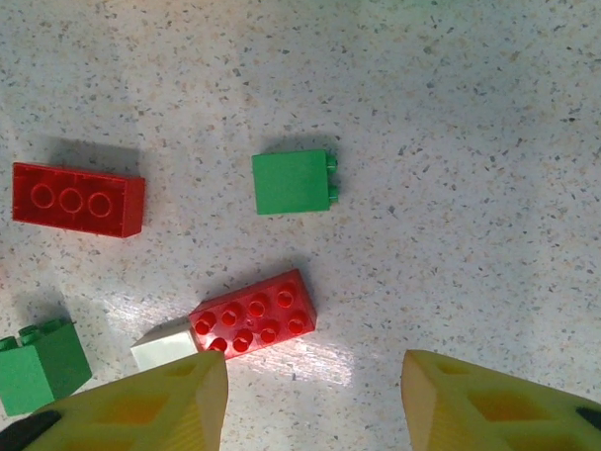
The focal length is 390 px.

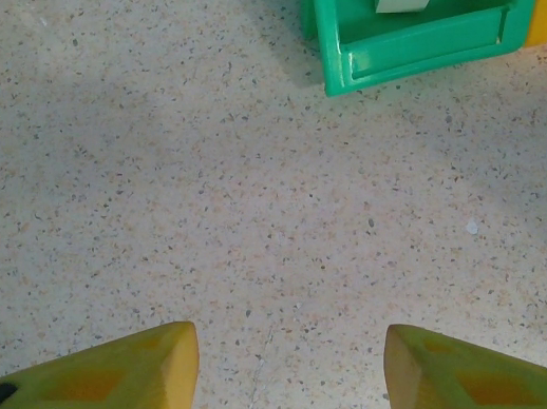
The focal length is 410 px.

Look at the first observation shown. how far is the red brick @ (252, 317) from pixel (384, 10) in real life about 0.175 m
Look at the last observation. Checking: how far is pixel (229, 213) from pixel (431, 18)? about 0.186 m
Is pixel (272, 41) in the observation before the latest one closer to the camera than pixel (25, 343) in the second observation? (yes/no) yes
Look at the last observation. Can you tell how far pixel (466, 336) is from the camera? about 0.249 m
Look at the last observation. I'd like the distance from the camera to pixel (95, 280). about 0.263 m
